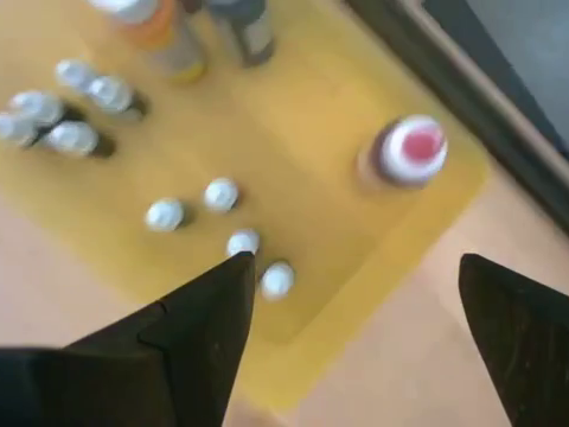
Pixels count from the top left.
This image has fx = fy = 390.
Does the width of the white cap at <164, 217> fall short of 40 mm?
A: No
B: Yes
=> B
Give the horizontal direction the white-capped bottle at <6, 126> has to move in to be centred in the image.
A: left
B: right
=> B
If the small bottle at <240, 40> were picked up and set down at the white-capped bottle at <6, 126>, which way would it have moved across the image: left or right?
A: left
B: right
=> A
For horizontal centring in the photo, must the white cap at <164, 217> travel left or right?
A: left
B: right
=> B
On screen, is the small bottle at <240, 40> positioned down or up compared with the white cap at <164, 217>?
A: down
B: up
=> B
